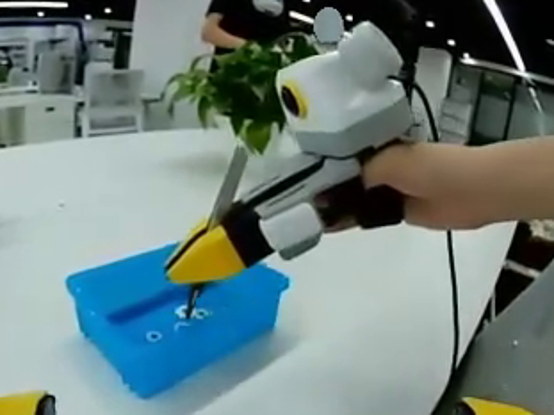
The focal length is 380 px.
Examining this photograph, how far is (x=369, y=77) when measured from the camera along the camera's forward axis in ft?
0.69

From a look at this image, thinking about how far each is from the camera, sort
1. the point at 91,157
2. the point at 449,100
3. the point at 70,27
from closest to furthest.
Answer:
1. the point at 91,157
2. the point at 70,27
3. the point at 449,100

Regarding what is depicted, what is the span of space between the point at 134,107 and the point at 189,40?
709mm

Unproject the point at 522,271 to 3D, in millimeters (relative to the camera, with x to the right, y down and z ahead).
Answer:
(778, 194, 992)

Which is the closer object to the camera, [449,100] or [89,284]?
[89,284]

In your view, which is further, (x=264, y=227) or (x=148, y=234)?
(x=148, y=234)

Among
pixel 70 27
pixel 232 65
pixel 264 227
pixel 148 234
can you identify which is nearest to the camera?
pixel 264 227

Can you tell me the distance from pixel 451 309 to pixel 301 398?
24.6cm

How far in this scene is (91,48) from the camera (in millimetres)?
4585

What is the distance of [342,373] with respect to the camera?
29.7 centimetres

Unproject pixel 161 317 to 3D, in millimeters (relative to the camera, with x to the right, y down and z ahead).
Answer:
(-108, 103, 329)

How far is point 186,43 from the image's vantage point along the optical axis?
9.227 feet

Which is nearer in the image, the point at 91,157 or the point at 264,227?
the point at 264,227

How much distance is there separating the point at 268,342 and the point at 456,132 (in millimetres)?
5914

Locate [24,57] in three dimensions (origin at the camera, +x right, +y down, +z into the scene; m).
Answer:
(-3.509, -2.150, 4.092)

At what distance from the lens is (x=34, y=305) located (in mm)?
309

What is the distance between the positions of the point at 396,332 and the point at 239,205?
0.740 ft

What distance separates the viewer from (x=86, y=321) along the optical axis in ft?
0.86

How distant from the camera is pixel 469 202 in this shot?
21.0 cm

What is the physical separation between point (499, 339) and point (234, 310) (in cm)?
26.9

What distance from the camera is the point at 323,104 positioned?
0.21 meters

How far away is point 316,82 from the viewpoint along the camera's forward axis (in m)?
0.21

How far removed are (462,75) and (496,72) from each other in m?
0.57
